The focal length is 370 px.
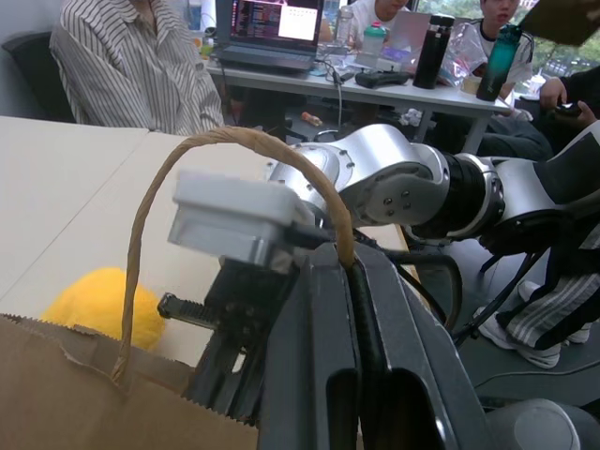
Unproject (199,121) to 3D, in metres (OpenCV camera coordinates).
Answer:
(-0.285, -0.300, 1.055)

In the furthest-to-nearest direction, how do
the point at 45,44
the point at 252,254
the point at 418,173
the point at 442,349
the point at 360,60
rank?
1. the point at 360,60
2. the point at 45,44
3. the point at 418,173
4. the point at 252,254
5. the point at 442,349

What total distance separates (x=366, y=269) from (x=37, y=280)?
0.403 meters

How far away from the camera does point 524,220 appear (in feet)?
0.976

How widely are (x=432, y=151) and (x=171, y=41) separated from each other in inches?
35.55

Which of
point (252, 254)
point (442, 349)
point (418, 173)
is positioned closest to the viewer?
point (442, 349)

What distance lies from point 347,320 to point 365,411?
16mm

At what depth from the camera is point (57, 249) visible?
40.7cm

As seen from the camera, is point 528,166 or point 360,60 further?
point 360,60

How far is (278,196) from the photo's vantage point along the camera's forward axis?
13.3 cm

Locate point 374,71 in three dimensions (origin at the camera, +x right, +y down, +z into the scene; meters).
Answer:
(0.244, -0.501, 1.191)

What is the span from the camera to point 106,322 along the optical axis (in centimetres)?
28.1

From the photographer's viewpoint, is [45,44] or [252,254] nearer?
[252,254]

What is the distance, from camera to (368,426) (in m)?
0.064

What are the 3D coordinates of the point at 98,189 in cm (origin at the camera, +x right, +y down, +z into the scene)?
(-27.7, -5.1, 51.0)

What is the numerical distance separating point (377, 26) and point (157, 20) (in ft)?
2.672

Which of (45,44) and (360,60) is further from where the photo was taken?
(360,60)

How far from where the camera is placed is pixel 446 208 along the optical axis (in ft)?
0.962

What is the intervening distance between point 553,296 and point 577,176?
0.995 meters

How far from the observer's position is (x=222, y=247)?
0.138m

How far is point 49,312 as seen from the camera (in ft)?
1.044

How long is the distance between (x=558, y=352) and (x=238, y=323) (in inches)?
53.84

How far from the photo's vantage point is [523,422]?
36.1 centimetres
